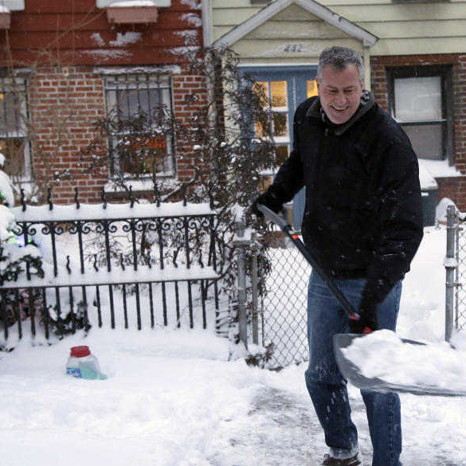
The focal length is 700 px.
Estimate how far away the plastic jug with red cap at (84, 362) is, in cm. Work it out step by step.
Edge pixels: (66, 373), (104, 373)
True size ≈ 25.9 cm
Size in the image = 104 − 66 = 38 px
Depth = focal length × true size / size in the image = 700 × 25.9 / 38 = 477.1 cm
